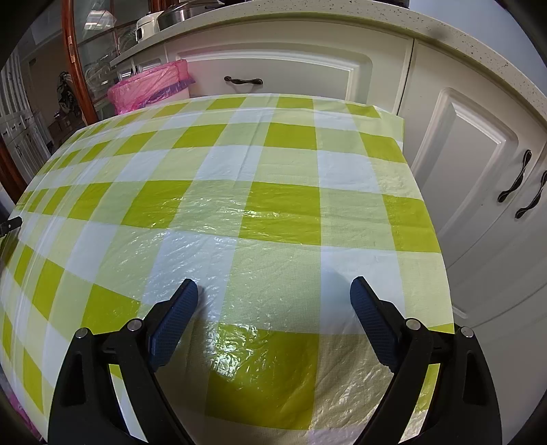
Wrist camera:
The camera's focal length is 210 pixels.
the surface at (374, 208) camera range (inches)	6.2
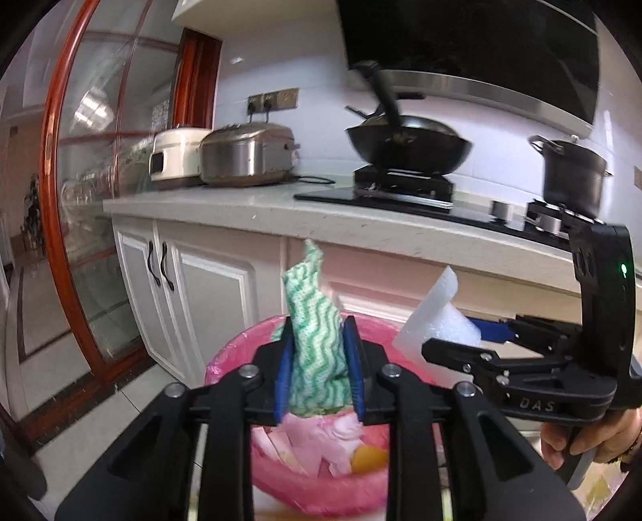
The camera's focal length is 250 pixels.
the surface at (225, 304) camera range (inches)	19.0
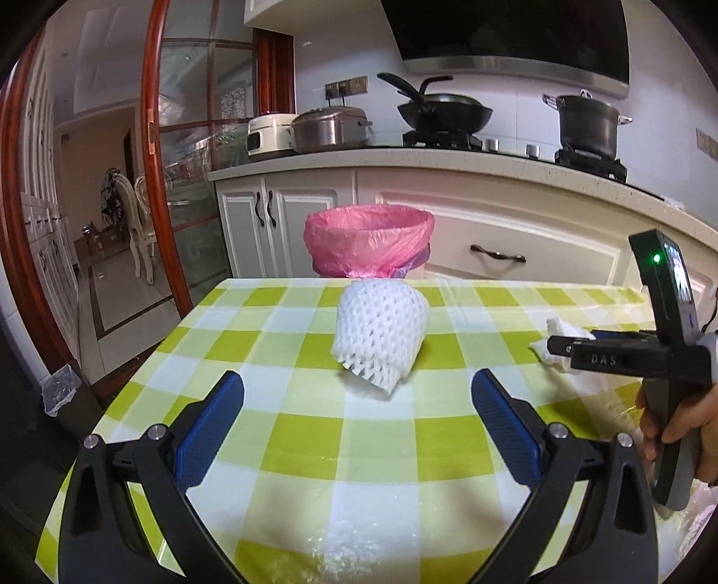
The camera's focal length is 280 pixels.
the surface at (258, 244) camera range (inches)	40.7
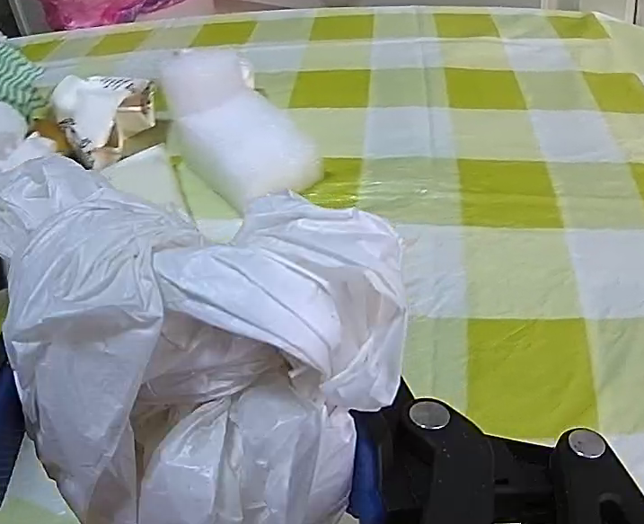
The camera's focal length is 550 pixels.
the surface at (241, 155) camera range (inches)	11.3
